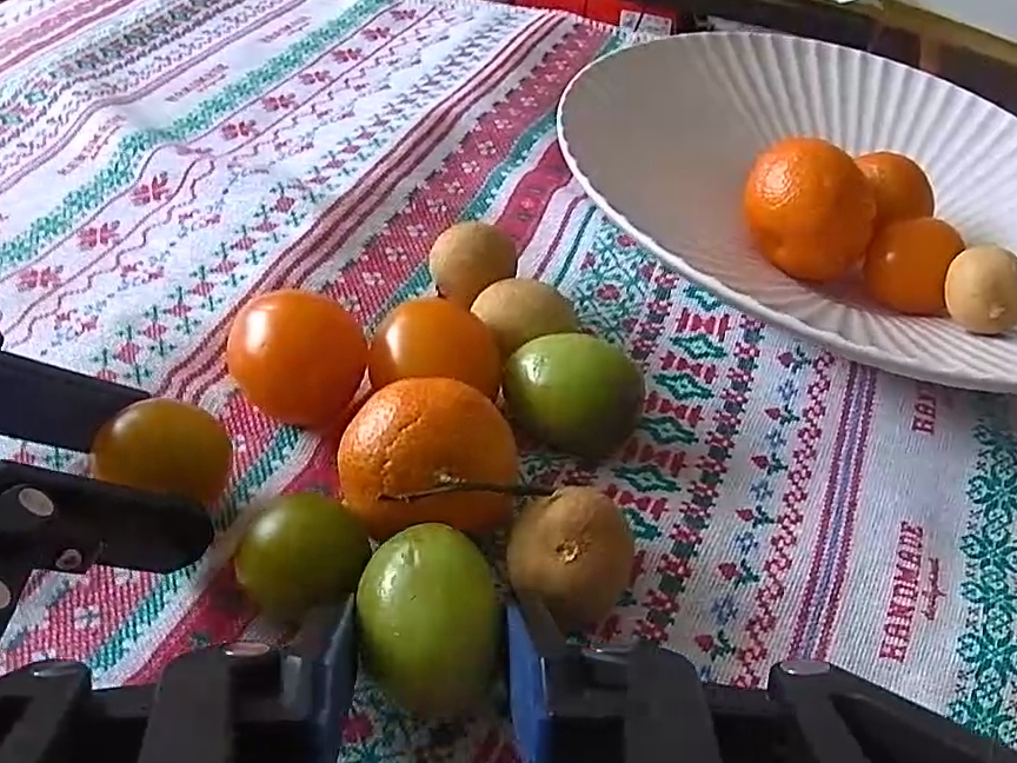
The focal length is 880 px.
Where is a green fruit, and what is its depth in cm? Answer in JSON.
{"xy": [431, 624], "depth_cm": 13.5}
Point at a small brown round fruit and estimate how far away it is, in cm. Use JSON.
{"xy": [986, 284], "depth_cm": 20.8}
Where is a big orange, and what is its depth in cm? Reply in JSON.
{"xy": [810, 210], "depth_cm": 23.3}
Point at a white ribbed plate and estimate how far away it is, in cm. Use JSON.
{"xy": [666, 125], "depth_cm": 28.9}
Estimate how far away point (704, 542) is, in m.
0.190
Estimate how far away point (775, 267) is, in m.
0.254
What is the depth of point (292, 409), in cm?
21.0
